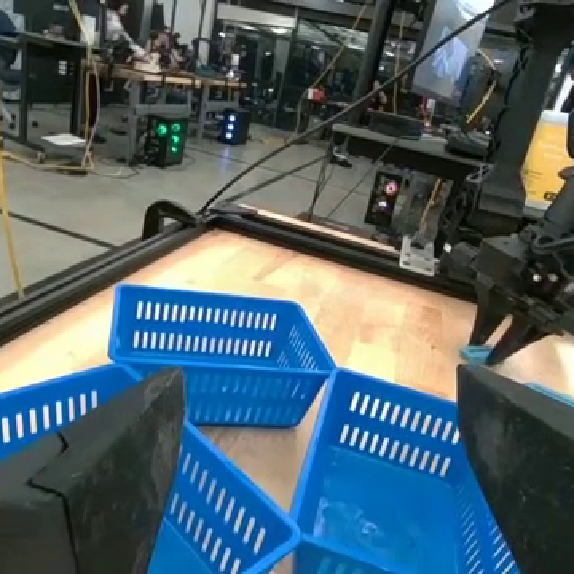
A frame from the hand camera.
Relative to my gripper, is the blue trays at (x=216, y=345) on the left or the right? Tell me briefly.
Pretty sure it's left.
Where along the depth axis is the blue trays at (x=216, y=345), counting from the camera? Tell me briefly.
The camera is 44.6 centimeters from the blue trays at (x=216, y=345).
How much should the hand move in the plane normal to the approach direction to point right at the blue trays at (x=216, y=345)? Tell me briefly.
Move 5.5 centimeters left and 13.8 centimeters down.
